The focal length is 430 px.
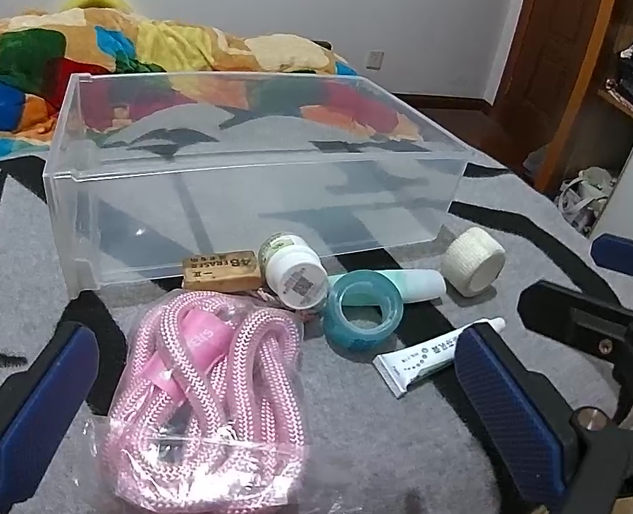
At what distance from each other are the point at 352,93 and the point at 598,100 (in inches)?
53.00

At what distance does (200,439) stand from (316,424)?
6.0 cm

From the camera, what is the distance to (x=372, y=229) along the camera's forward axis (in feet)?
0.903

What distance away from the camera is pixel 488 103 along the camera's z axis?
2412mm

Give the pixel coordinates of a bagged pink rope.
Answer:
[206,404]

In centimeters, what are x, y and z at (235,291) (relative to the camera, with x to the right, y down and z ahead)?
(-4.1, 1.8, 21.9)

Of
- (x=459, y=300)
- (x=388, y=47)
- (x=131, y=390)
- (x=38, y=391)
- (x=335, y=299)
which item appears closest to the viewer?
(x=38, y=391)

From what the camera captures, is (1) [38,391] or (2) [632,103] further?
(2) [632,103]

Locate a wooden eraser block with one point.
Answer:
(220, 272)

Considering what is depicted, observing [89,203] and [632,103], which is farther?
[632,103]

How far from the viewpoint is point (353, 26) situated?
71.49 inches

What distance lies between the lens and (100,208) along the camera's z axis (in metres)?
0.185

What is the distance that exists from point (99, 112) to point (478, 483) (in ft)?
1.126

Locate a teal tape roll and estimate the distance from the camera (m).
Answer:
(365, 310), 0.240 m

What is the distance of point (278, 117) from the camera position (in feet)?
1.190

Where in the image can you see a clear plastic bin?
(249,200)

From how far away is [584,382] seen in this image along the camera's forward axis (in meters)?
0.217

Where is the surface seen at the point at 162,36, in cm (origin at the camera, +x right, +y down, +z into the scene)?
(-31.7, -45.4, 77.6)

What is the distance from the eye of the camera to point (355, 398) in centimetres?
19.5

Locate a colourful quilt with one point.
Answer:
(136, 66)

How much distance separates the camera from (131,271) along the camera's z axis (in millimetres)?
220

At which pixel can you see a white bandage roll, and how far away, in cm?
(472, 258), 24.6 cm

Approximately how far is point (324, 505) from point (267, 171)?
0.154m
